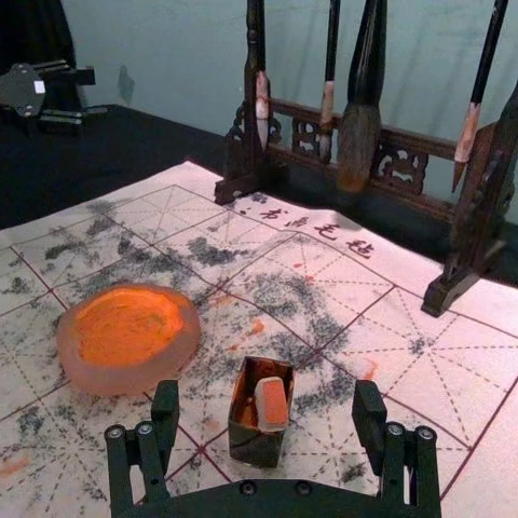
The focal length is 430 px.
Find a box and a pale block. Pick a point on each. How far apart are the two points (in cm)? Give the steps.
Box: pixel (255, 445), depth ≈ 19.9 cm
Pale block: pixel (271, 405), depth ≈ 18.2 cm
Gap in the image plane ≈ 2.6 cm
Depth gap = 19.9 - 18.2 = 1.7 cm
Distance = √(gap in the image plane² + depth gap²) = √(2.6² + 1.7²) = 3.1 cm
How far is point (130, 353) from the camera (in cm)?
26.6
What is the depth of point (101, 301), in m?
0.311
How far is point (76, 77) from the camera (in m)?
0.433
